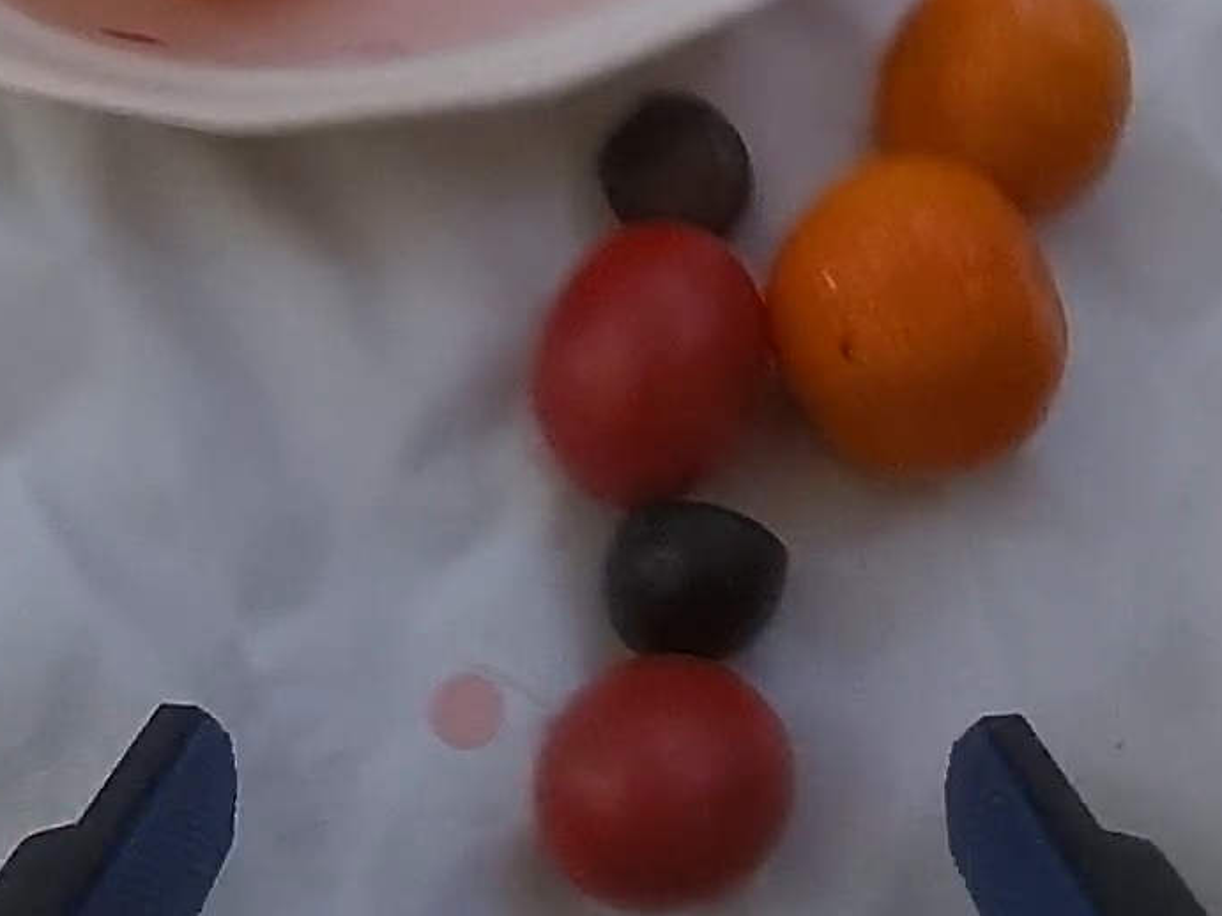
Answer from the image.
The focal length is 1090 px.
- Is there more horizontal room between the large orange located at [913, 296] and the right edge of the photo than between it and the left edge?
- No
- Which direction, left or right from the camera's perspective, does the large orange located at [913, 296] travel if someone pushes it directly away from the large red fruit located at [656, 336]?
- Right
